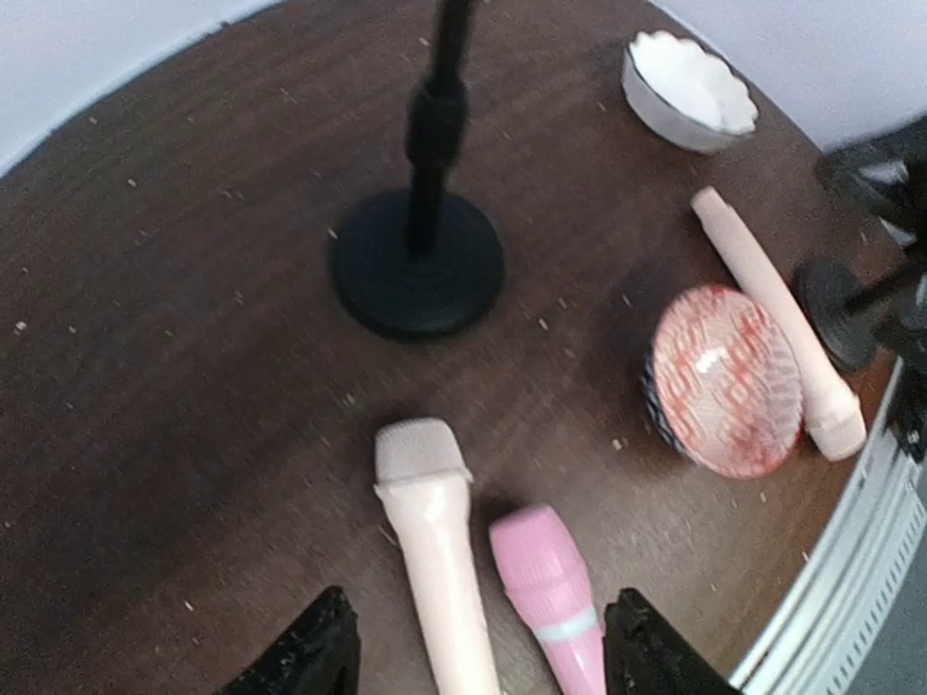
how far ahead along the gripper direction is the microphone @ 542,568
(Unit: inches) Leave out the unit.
4.0
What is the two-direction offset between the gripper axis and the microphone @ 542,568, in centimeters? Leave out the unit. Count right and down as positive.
3.1, 10.0
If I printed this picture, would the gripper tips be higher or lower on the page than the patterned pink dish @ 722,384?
Lower.
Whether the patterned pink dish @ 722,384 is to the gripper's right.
Yes.
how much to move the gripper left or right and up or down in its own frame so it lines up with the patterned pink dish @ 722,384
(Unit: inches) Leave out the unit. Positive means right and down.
6.6, 2.1
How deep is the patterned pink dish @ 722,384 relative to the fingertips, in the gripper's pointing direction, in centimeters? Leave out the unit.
21.4
